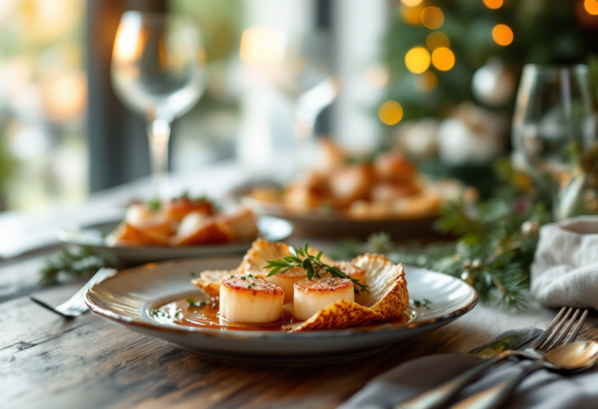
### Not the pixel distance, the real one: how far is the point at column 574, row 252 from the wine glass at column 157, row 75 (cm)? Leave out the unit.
49.7

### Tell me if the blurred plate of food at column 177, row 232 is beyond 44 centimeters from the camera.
Yes.

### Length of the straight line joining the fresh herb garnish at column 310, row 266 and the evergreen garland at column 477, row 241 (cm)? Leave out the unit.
28.3

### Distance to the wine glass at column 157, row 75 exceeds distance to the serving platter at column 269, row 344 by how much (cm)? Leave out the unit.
44.0

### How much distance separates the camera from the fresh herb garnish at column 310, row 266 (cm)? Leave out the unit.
67.0

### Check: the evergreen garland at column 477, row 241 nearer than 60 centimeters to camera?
No.

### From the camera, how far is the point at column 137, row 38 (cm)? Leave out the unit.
102.9

